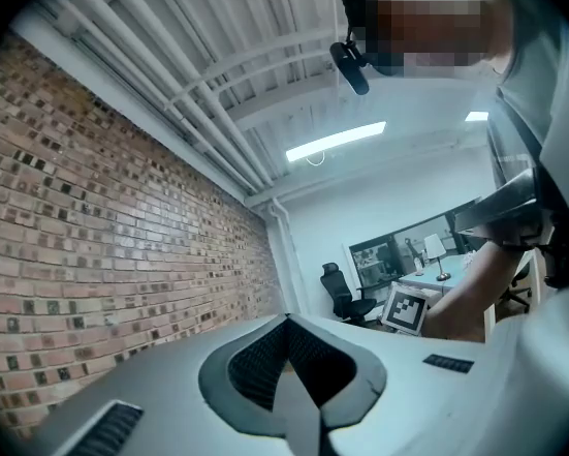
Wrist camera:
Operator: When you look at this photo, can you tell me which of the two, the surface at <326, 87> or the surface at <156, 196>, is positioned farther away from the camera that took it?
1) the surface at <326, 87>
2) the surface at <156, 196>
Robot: 1) the surface at <326, 87>
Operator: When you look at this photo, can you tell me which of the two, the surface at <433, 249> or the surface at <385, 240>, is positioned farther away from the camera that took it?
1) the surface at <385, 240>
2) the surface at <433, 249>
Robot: 1) the surface at <385, 240>
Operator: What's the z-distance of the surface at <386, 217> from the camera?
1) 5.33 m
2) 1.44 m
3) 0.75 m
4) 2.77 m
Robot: 4) 2.77 m
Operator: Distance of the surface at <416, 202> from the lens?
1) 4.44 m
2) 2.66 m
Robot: 2) 2.66 m
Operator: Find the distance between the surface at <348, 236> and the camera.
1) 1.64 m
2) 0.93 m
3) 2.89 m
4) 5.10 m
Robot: 3) 2.89 m
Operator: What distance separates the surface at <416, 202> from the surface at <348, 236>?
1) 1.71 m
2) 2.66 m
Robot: 1) 1.71 m
